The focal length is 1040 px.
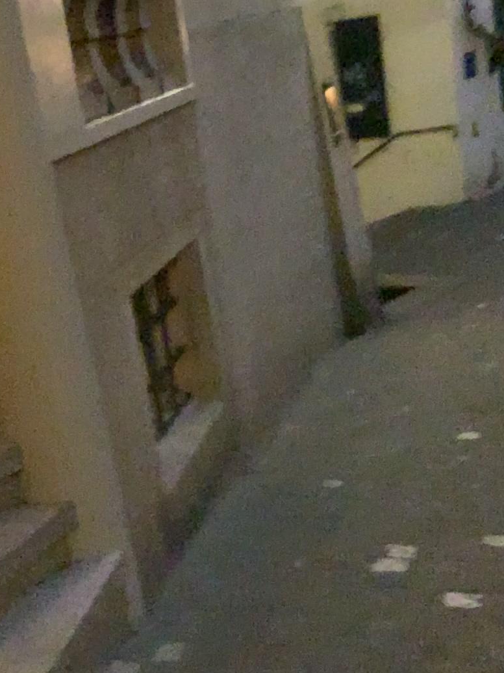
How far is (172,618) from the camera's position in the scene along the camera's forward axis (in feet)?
9.98

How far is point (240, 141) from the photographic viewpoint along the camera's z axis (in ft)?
15.1

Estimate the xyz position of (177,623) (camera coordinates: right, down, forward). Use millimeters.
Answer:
(-216, 823, 3009)

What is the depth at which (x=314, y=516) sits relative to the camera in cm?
376

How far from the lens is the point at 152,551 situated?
3.11 meters

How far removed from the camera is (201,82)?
4080mm

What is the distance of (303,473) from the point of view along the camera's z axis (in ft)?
13.9

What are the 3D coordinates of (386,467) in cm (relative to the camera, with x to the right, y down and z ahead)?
(53, 52, 419)

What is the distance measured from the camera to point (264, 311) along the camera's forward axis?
16.0 feet

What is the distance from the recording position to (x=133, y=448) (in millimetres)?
3033

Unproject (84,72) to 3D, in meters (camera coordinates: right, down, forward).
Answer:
(-0.48, -0.76, 2.96)

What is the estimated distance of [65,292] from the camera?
2697 mm
